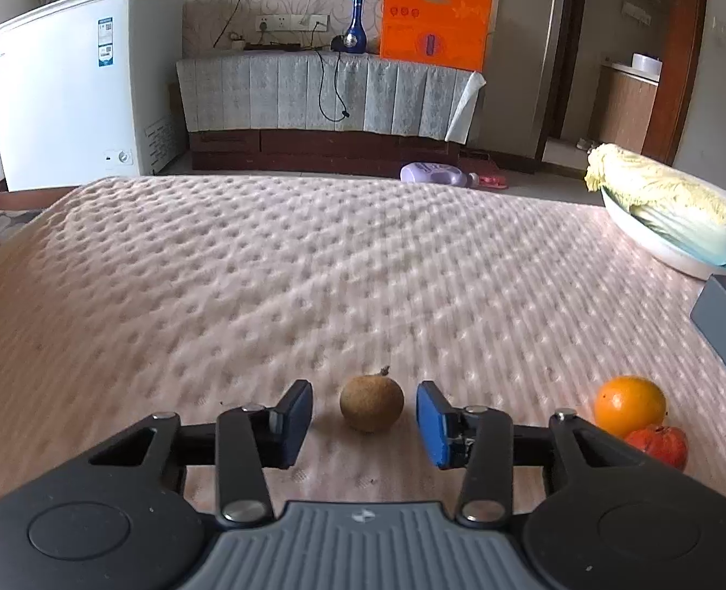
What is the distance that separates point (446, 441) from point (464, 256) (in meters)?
0.205

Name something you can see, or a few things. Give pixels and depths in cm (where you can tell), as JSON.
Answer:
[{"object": "short stem", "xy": [385, 370]}, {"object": "bed", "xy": [311, 280], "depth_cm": 24.8}]

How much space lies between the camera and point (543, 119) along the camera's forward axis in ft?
5.973

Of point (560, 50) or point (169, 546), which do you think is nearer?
point (169, 546)

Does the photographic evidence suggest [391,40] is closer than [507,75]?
Yes

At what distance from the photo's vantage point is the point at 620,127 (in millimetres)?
2508

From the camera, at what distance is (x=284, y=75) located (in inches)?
54.58

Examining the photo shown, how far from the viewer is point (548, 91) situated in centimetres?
173.0

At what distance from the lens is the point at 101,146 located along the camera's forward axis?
129.8cm

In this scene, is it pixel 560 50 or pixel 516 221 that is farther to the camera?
pixel 560 50

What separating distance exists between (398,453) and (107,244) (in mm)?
257

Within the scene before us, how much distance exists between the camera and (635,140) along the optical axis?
2348 mm

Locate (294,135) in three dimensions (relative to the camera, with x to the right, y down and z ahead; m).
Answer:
(-0.279, -0.643, 1.536)

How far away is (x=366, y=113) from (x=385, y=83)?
14.5cm

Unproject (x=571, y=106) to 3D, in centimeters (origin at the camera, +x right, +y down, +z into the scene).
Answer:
(176.3, -159.7, 283.2)

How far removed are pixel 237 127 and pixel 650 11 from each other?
3.560 metres

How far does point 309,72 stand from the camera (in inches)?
54.15

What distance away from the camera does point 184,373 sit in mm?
180
